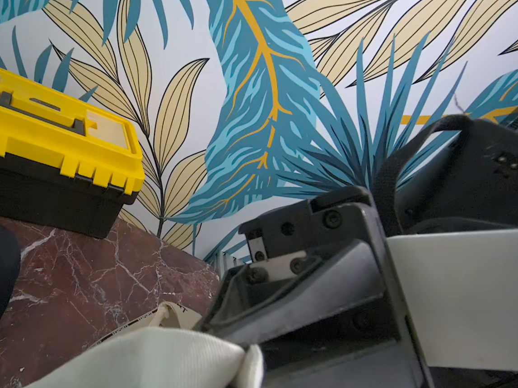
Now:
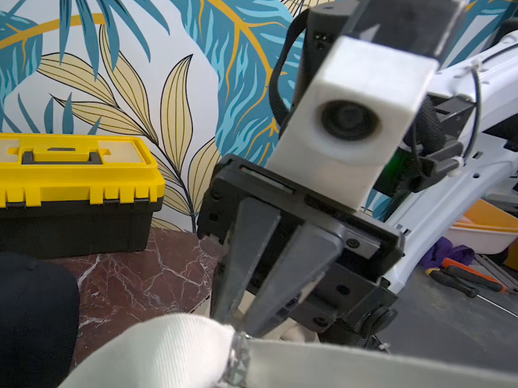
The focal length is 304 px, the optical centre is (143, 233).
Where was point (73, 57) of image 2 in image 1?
[86, 10]
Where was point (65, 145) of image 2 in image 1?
[50, 101]
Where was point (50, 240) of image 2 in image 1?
[5, 196]
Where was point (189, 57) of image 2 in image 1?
[205, 60]
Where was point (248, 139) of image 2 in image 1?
[236, 164]
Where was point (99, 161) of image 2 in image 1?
[82, 132]
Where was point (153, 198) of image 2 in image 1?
[128, 190]
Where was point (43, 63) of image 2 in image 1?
[51, 3]
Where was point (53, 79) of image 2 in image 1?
[58, 25]
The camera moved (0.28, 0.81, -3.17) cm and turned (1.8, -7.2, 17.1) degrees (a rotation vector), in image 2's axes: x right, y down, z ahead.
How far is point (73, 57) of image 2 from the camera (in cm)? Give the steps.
Match in image 1: (86, 10)
Lens distortion: small, but non-square pixels can throw off triangulation
Depth ≈ 59.8 cm
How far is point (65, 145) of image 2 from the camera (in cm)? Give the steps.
Match in image 1: (50, 101)
Lens distortion: small, but non-square pixels can throw off triangulation
Depth ≈ 56.4 cm
